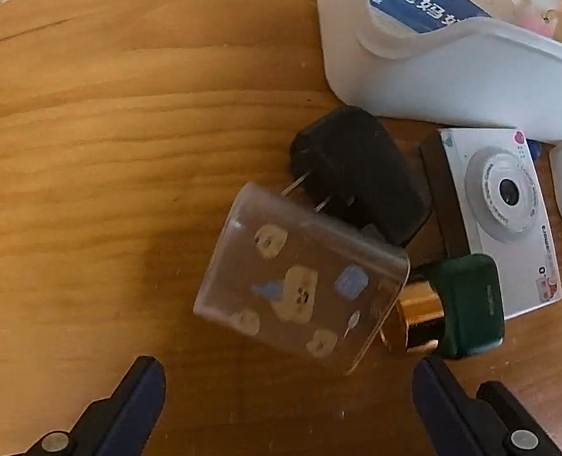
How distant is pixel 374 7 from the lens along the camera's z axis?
0.486ft

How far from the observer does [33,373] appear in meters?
0.132

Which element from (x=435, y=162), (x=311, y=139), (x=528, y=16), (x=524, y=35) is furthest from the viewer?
(x=528, y=16)

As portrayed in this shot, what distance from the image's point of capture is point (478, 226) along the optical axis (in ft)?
0.494

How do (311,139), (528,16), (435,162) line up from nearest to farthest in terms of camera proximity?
1. (311,139)
2. (435,162)
3. (528,16)

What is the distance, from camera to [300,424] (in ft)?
0.473

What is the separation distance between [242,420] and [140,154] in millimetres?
118

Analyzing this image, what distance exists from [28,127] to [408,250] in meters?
0.185

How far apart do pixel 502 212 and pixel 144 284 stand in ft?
0.503

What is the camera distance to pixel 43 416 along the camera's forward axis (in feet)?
0.422

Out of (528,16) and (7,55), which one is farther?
(528,16)

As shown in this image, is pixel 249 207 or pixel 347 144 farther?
pixel 347 144

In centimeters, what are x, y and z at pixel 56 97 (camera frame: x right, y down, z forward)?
(-10.6, -6.4, 15.7)

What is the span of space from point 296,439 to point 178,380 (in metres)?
0.054

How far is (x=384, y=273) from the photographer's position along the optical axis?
0.121m

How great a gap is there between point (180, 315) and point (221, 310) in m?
0.031

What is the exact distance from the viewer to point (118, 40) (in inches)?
6.56

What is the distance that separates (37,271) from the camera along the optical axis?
5.54 inches

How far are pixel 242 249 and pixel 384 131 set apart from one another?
7.7 cm

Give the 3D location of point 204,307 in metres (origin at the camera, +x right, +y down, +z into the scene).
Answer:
(-0.025, 0.026, 0.125)

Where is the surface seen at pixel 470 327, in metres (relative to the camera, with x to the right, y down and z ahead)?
(0.067, 0.034, 0.123)

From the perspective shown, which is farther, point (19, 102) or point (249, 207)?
point (19, 102)

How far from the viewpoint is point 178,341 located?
0.144 meters
